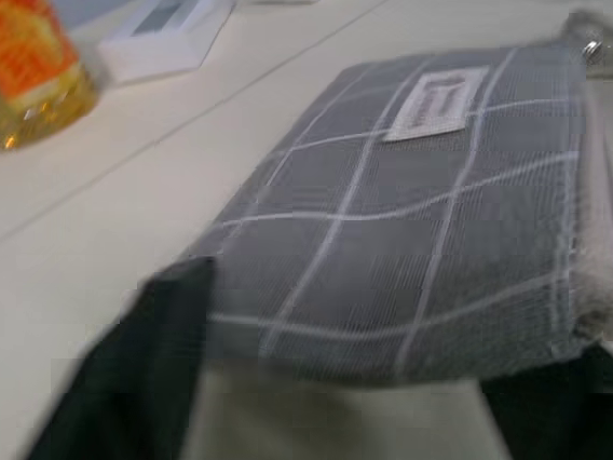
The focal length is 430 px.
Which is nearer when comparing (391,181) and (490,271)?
(490,271)

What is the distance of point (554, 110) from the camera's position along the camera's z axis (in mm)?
111

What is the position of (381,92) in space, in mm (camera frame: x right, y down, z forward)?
(28, -52, 161)

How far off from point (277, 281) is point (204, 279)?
17 mm

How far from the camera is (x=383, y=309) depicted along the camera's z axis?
7.9 centimetres

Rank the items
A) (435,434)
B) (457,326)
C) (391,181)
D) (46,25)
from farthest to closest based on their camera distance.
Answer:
(46,25), (391,181), (435,434), (457,326)

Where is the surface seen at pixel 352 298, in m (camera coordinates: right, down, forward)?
(0.009, 0.014, 0.085)

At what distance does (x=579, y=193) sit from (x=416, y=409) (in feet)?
0.185

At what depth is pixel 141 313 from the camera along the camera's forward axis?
7.2cm

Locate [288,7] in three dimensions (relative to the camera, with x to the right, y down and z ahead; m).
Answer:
(-0.017, -0.207, 0.395)

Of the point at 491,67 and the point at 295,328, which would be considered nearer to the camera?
the point at 295,328

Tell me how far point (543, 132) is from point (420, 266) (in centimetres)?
5.0

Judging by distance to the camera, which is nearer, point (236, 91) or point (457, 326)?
point (457, 326)

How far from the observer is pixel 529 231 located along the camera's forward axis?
7.5cm

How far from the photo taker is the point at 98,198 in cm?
21.9

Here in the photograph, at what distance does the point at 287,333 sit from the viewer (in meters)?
0.086

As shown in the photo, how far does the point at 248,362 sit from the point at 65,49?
30.1 centimetres

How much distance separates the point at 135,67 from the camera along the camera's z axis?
329 millimetres

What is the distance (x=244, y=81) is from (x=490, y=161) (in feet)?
0.740

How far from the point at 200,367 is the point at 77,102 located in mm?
291

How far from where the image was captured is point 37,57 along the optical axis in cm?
27.4

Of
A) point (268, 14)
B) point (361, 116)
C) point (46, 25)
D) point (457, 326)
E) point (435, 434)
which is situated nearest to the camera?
point (457, 326)

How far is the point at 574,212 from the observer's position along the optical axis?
0.249 ft
